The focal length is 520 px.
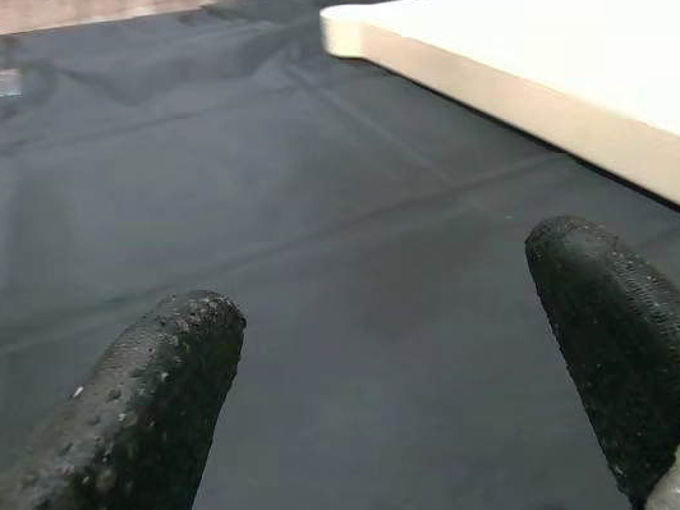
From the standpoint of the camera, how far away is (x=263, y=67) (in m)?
0.49

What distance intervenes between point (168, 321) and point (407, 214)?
0.24 meters

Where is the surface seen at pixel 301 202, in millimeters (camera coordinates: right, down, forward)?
(-23, -32, 322)

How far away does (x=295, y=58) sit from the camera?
1.652 feet

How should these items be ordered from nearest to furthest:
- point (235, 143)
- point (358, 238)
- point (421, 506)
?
1. point (421, 506)
2. point (358, 238)
3. point (235, 143)

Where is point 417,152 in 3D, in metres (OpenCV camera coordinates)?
(0.055, -0.071, 0.364)

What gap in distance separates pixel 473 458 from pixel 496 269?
110 millimetres

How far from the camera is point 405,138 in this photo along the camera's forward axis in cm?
38.2

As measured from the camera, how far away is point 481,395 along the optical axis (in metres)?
0.20

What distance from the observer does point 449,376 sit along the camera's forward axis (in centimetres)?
20.8

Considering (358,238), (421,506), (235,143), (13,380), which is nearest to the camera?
(421,506)

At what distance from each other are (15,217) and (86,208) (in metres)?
0.04

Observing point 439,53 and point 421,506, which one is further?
point 439,53

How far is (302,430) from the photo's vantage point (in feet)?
0.64

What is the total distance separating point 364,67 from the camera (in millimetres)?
489

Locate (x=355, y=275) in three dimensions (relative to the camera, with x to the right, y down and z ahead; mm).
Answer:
(9, 10, 266)

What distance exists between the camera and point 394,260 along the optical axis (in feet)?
0.90

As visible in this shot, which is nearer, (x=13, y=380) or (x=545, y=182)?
(x=13, y=380)

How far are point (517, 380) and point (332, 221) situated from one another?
14.3cm

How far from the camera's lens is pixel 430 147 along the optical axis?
0.37m

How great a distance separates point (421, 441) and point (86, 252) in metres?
0.21

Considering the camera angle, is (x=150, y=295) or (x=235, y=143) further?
(x=235, y=143)
